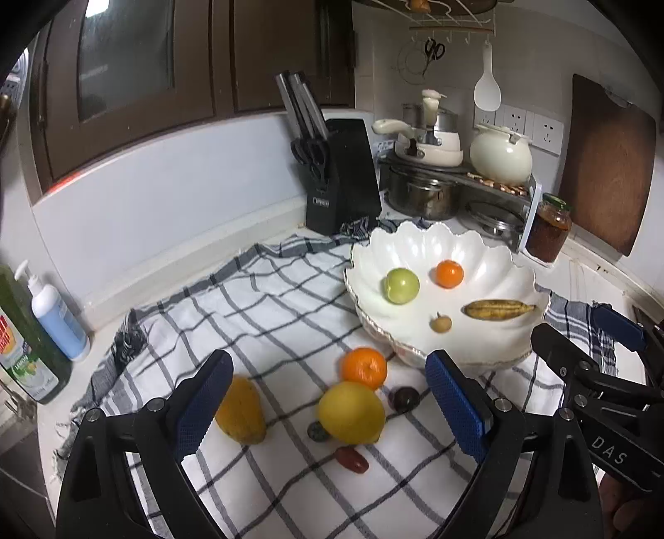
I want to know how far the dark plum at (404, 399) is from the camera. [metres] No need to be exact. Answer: ~0.22 metres
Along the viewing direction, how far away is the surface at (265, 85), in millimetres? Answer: ~410 millimetres
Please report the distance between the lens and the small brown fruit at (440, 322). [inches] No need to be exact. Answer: ~12 inches
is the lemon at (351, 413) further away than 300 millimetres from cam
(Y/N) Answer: N
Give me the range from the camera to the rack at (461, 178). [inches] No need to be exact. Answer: ~18 inches
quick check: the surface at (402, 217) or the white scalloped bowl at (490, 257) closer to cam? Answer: the white scalloped bowl at (490, 257)
